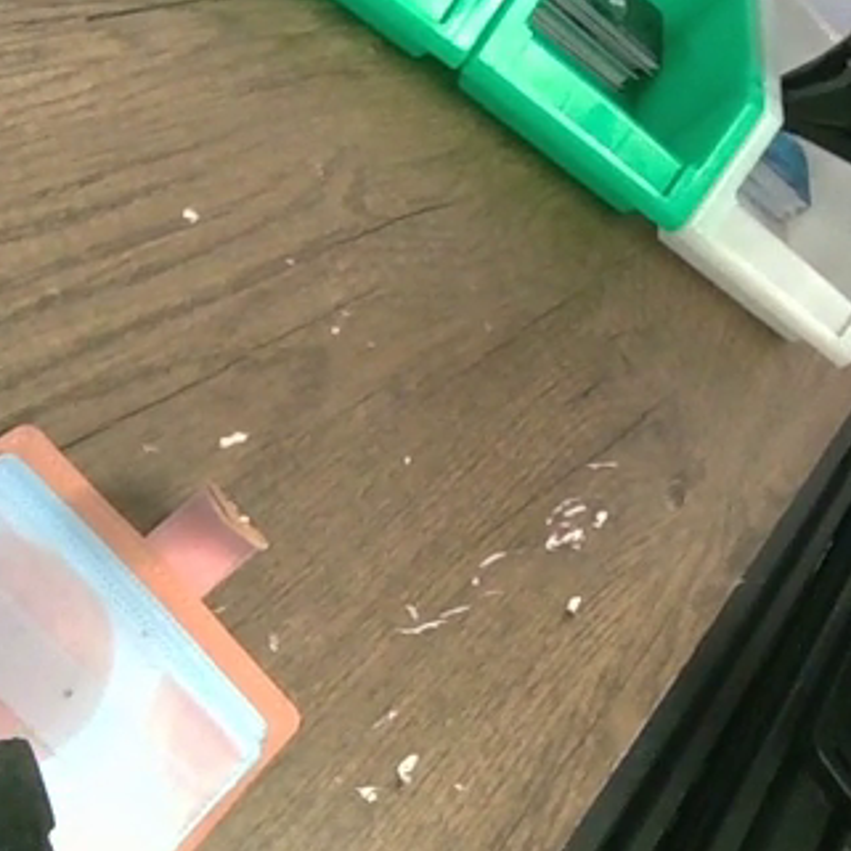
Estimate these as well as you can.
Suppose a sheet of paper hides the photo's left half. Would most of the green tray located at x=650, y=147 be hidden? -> No
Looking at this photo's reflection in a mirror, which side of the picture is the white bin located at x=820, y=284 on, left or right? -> Left
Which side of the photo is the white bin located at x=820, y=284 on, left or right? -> Right
